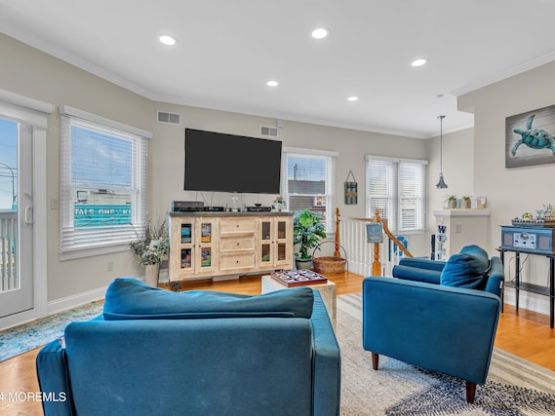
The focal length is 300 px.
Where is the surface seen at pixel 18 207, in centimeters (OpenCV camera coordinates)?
(-247, -1, 289)

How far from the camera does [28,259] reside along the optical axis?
296cm

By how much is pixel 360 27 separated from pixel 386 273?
3207 mm

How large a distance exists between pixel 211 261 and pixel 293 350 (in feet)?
11.1

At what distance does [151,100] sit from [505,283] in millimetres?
4981

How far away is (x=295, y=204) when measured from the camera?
5383 mm

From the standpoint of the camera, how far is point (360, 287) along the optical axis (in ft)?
13.4

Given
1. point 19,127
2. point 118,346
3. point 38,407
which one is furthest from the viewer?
point 19,127

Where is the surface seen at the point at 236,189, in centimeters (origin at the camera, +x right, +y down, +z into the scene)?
(-61, -28, 450)

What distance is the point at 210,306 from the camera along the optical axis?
3.48ft

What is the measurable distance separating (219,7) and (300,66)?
1236mm

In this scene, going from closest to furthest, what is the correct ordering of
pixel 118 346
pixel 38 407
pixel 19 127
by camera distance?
1. pixel 118 346
2. pixel 38 407
3. pixel 19 127

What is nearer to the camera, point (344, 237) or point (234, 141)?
point (234, 141)

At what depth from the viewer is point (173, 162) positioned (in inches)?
175

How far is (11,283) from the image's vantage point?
286 centimetres

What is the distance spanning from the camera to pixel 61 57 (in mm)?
3133

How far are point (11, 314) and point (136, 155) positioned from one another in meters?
2.20

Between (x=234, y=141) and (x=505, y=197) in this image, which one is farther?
(x=234, y=141)

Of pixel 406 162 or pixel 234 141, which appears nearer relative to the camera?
pixel 234 141

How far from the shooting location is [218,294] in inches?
48.4

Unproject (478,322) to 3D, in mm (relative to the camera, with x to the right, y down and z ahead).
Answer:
(1085, 620, 1607)

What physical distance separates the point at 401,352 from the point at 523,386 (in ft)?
2.63

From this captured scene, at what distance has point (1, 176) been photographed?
2.80m
